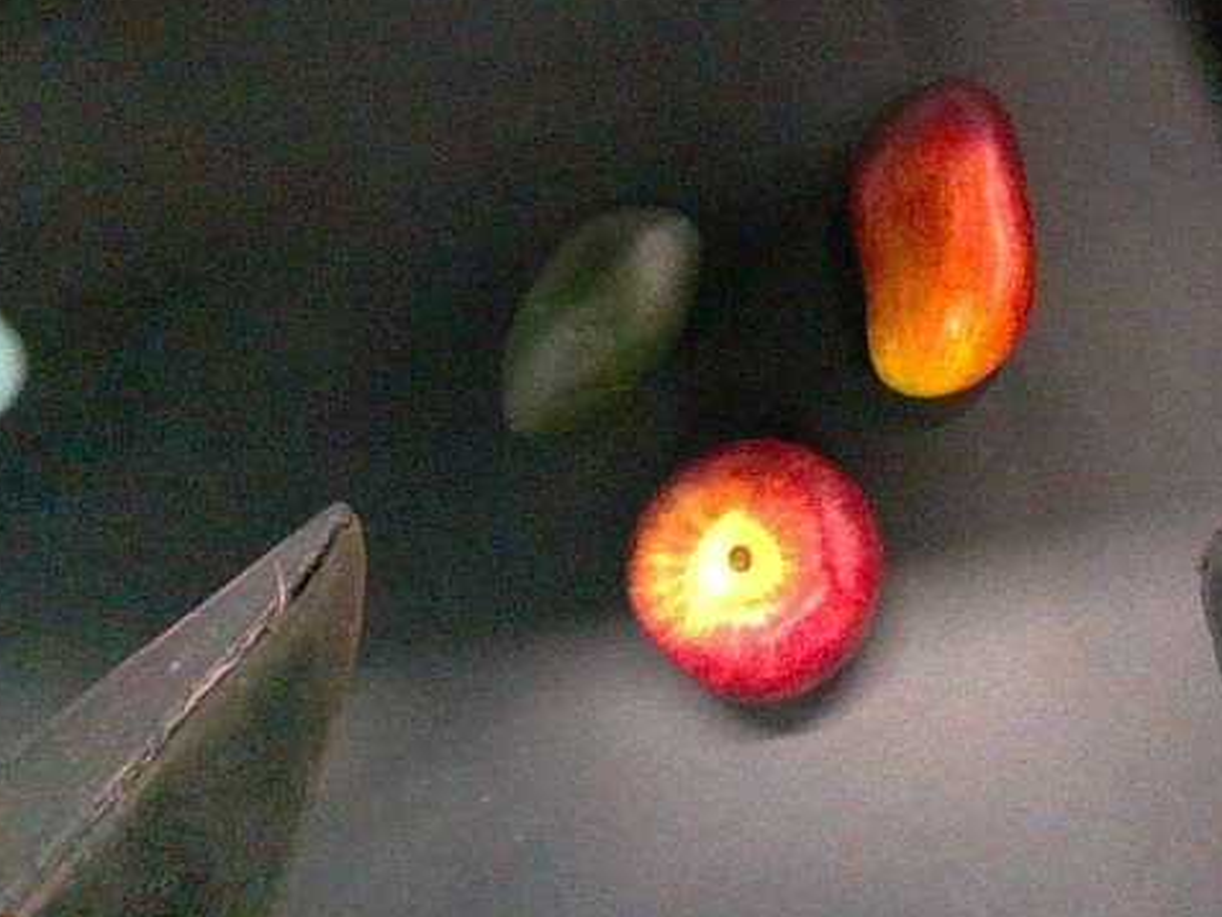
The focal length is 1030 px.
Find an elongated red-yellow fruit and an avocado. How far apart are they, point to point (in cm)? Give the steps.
Elongated red-yellow fruit: at (943, 232), depth ≈ 35.2 cm
Avocado: at (604, 317), depth ≈ 36.2 cm
Offset in the image plane ≈ 12.1 cm
Depth offset = 36.2 - 35.2 = 1.0 cm
Straight-line distance = √(offset in the image plane² + depth offset²) = √(12.1² + 1.0²) = 12.1 cm
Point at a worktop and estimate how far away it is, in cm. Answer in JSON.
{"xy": [265, 29], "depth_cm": 50.6}
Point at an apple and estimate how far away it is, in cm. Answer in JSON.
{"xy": [756, 566], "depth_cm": 30.2}
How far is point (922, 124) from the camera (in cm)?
37.0
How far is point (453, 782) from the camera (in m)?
0.35
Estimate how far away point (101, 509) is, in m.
0.41
